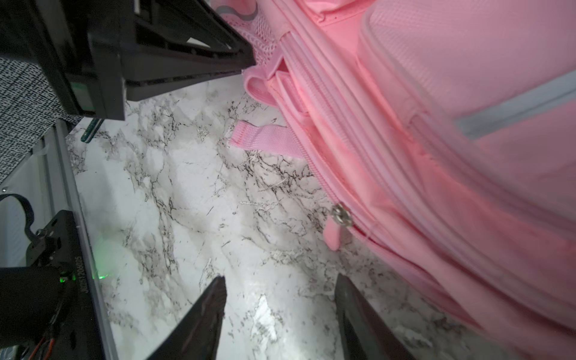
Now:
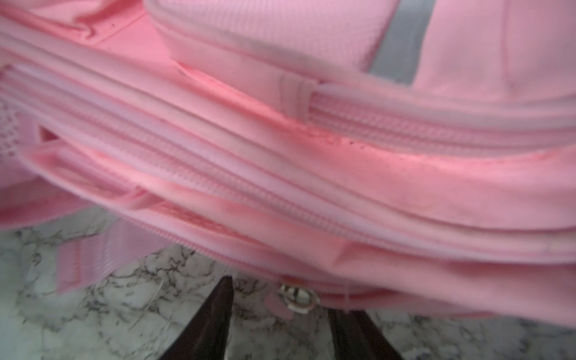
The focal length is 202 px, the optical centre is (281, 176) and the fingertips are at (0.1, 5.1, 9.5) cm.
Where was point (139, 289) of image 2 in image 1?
[271, 175]
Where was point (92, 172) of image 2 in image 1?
[293, 94]
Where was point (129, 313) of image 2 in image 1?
[261, 183]
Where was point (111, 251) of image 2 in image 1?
[259, 139]
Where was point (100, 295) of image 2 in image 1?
[252, 165]
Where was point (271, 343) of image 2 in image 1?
[327, 254]
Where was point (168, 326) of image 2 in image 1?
[276, 203]
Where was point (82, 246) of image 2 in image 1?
[247, 127]
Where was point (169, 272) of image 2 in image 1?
[290, 177]
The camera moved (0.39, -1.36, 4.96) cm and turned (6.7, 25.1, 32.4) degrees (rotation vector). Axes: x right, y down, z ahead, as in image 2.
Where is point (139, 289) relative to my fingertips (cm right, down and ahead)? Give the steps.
Match in image 1: (271, 175)
Lens distortion: small, but non-square pixels can throw off triangulation
Estimated depth ≈ 11.2 cm
Right of the camera ≈ -7.9 cm
Down from the camera ≈ 5.9 cm
Offset = (right, down, depth) - fingertips = (-7.9, 5.9, 11.2) - (0.1, 5.1, 9.5) = (-8.0, 0.8, 1.7) cm
If I closed now, would that point be between the fingertips? no
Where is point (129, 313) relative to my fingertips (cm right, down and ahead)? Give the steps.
Match in image 1: (261, 183)
Lens distortion: small, but non-square pixels can throw off triangulation
Estimated depth ≈ 10.9 cm
Right of the camera ≈ -8.2 cm
Down from the camera ≈ 6.9 cm
Offset = (right, down, depth) - fingertips = (-8.2, 6.9, 10.9) - (0.1, 5.1, 9.5) = (-8.3, 1.8, 1.4) cm
If I closed now, would that point be between the fingertips? no
